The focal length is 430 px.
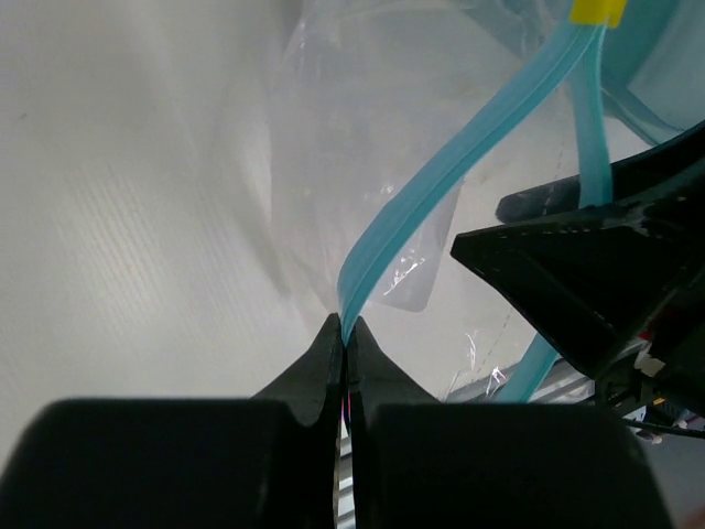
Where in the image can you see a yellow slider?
(598, 11)

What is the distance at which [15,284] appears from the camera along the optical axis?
0.847 ft

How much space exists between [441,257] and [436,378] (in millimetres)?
115

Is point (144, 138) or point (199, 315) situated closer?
point (144, 138)

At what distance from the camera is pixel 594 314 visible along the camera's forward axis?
159mm

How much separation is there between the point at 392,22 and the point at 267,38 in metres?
0.085

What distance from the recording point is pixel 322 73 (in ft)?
0.920

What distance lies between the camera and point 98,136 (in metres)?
0.250

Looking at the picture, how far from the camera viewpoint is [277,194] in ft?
0.963

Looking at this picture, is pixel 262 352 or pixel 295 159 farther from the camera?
pixel 262 352

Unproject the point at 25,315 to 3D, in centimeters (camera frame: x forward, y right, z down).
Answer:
(26.5, -20.5, 2.9)

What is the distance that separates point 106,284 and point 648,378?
53.1 centimetres

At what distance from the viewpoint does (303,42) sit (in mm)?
271

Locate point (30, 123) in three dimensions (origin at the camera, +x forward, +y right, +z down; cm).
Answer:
(23.8, -18.2, -8.1)

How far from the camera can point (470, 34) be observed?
0.305 m

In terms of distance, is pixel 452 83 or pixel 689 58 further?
pixel 689 58

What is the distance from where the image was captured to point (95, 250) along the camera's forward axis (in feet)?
0.876

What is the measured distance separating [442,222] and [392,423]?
314 millimetres
